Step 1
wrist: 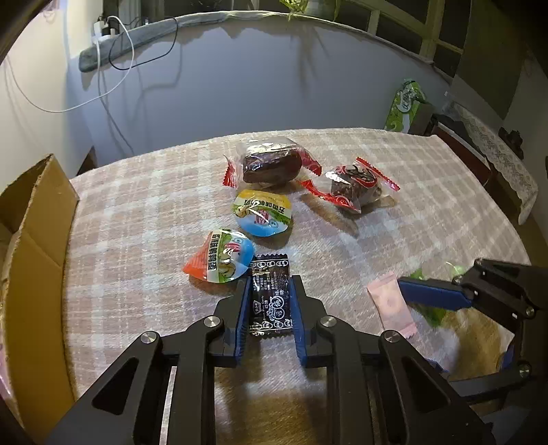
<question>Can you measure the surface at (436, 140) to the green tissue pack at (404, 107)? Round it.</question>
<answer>My estimate is 48 centimetres.</answer>
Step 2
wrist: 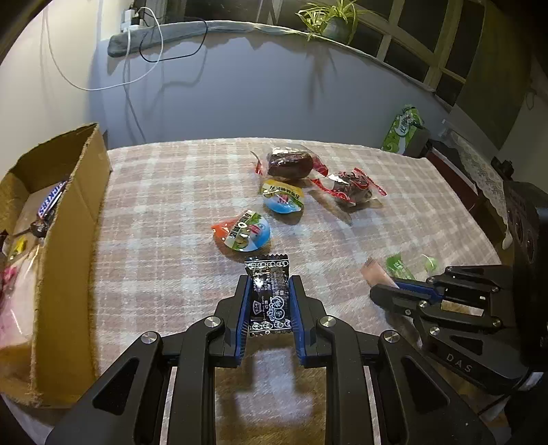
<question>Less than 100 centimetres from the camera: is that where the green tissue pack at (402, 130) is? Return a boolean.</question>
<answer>true</answer>
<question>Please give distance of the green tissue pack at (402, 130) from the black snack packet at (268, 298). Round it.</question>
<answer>I'd say 94 centimetres.</answer>
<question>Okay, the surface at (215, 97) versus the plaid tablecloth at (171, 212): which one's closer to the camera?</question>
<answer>The plaid tablecloth at (171, 212) is nearer.</answer>
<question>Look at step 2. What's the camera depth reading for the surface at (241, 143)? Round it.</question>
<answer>Somewhere near 26 centimetres.</answer>
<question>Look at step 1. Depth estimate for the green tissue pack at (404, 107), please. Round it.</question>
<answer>I'd estimate 60 centimetres.</answer>
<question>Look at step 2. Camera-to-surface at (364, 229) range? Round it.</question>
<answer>I'd say 20 centimetres.</answer>
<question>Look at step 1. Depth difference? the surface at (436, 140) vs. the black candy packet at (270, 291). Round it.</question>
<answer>That's about 18 centimetres.</answer>
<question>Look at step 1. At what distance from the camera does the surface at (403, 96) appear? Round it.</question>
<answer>That's 58 centimetres.</answer>
